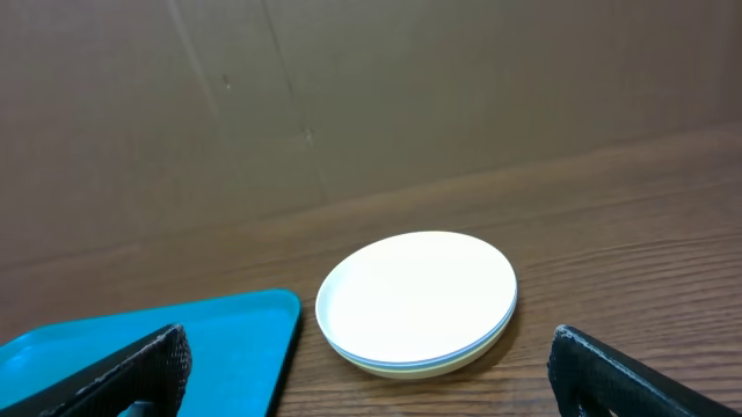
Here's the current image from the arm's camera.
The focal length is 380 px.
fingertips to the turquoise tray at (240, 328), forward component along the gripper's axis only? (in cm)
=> 23.9 centimetres
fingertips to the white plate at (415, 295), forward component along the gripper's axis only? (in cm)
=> 22.8 centimetres
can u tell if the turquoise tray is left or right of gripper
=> left
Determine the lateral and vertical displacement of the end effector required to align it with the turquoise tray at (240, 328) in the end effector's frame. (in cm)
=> left by 13.8 centimetres, down by 21.4 centimetres
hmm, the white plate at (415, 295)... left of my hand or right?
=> right
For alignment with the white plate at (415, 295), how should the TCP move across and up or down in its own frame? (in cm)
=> right by 4.5 centimetres, down by 16.1 centimetres
